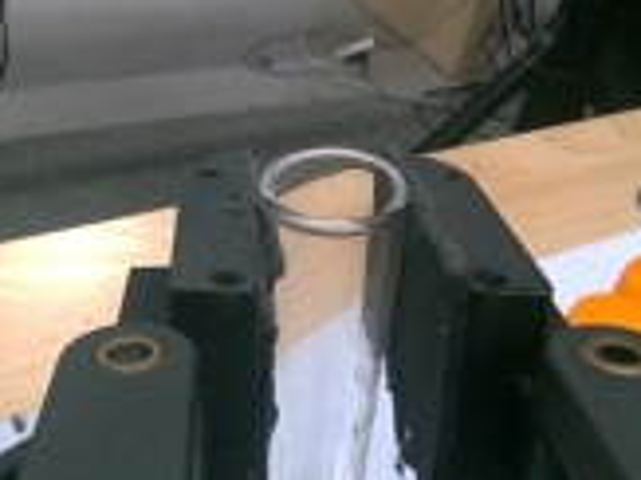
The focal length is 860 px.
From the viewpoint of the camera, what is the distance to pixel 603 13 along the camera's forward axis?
1.459 meters

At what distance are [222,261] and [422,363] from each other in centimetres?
2.4

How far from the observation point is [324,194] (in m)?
0.103

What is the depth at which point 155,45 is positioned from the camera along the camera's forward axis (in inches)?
74.39

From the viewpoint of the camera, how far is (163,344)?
7.4cm

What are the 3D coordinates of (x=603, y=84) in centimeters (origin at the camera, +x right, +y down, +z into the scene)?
(48.1, -26.8, 151.6)

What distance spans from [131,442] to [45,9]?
6.750 feet

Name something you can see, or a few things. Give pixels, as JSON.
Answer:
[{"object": "clear uncapped glass tube", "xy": [332, 332]}]

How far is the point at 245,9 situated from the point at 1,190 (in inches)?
36.91

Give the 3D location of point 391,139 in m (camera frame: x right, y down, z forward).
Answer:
(0.137, -0.203, 1.742)

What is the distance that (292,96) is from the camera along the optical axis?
1811 millimetres

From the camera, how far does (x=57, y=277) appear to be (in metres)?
0.332

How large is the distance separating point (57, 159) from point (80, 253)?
3.990 ft

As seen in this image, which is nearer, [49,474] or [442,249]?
[49,474]

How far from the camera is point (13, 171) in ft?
4.738

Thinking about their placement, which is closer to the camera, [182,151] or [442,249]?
[442,249]

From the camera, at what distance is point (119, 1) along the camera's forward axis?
80.37 inches

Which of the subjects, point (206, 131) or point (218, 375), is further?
point (206, 131)
